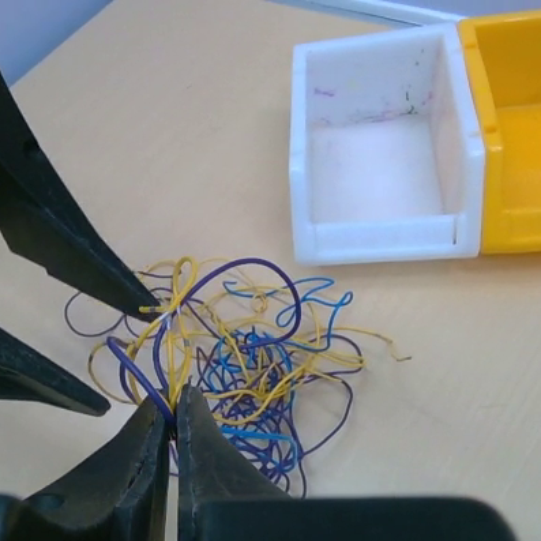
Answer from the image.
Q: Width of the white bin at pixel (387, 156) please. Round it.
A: 0.12 metres.
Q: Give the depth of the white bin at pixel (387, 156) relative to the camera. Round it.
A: 0.45 metres.
